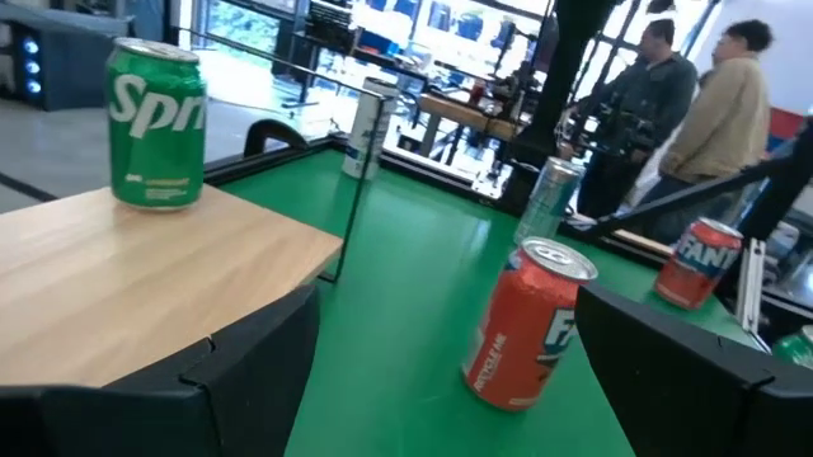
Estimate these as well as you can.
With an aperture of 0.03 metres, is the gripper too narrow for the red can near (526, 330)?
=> yes
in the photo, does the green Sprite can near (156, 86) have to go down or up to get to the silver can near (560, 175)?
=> down
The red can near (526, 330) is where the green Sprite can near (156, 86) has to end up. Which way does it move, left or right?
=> right
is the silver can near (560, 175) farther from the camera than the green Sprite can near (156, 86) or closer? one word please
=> farther
